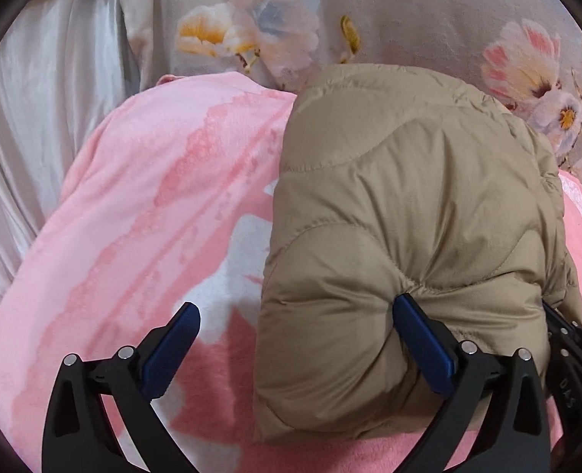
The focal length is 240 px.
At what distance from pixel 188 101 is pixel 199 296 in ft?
0.965

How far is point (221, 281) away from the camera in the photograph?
169 mm

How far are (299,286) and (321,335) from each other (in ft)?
0.071

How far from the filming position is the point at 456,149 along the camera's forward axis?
8.7cm

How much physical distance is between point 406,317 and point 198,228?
193 millimetres

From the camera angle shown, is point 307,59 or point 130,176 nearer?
point 130,176

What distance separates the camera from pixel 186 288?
16.6 centimetres

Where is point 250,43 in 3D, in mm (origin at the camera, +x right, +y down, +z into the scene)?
(-78, -359, 324)

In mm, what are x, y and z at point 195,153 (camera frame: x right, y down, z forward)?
(-116, -100, 256)

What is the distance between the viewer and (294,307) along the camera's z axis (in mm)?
92

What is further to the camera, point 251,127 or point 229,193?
point 251,127

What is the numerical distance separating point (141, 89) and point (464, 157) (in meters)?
0.543

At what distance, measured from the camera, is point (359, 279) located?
0.283ft

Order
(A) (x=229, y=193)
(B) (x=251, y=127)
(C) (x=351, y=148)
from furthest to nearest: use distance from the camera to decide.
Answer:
(B) (x=251, y=127) > (A) (x=229, y=193) > (C) (x=351, y=148)

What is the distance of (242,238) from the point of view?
0.656ft

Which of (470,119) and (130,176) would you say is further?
(130,176)

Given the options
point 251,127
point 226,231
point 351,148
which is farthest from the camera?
point 251,127

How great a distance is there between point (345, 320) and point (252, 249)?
0.121 m

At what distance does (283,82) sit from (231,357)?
0.460 m

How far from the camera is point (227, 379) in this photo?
120mm

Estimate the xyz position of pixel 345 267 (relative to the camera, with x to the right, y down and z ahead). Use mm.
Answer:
(21, 12, 87)

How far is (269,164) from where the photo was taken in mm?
277

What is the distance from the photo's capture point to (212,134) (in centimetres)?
26.3
